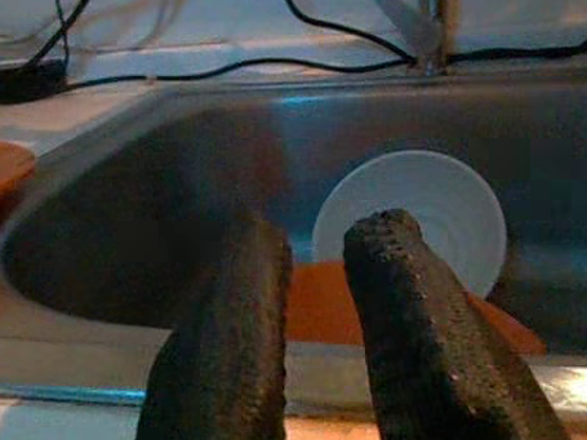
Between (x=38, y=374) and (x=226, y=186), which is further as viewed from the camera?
(x=226, y=186)

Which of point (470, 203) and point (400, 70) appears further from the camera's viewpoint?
point (400, 70)

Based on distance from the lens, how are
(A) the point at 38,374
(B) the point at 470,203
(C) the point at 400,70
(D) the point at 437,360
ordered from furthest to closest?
(C) the point at 400,70, (B) the point at 470,203, (A) the point at 38,374, (D) the point at 437,360

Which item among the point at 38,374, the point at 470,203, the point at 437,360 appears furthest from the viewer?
the point at 470,203

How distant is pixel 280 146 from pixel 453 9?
0.23m

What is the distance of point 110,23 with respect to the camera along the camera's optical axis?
572 millimetres

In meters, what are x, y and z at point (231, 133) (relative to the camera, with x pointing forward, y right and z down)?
(0.489, -0.060, -0.083)

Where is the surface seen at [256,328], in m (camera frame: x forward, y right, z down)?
(0.068, -0.005, 0.014)

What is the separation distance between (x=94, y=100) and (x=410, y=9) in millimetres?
323

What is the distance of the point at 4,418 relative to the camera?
0.479 ft

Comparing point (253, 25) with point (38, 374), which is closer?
point (38, 374)

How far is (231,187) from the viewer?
19.59 inches

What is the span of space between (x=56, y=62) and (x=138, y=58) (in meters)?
0.09

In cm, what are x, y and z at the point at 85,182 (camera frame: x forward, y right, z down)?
(34.0, -14.0, -2.5)

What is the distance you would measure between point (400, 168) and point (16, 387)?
0.38 meters

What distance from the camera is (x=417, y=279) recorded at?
0.08 m

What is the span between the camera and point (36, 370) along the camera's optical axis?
0.15 m

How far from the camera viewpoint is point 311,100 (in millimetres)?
495

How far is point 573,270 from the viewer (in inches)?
18.74

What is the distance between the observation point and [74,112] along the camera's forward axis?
1.564ft

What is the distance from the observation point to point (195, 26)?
22.32 inches

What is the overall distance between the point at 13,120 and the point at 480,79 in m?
0.44

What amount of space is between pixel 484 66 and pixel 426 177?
141 mm
